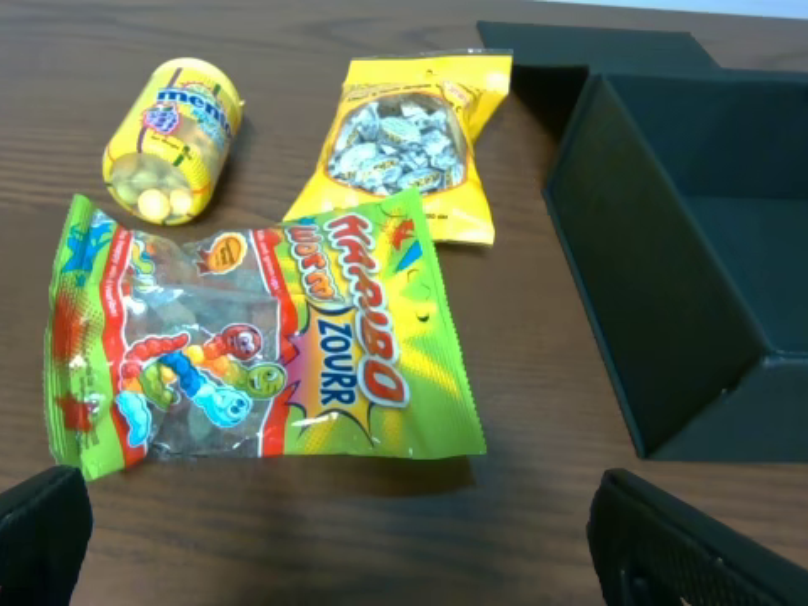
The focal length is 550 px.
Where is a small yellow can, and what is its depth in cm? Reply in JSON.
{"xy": [169, 145], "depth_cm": 26.8}
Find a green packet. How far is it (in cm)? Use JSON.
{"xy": [248, 344], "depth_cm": 23.1}
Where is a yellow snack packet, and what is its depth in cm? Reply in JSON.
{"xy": [419, 101], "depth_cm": 33.2}
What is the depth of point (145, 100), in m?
0.288
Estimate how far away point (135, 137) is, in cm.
26.7
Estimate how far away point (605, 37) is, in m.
0.486
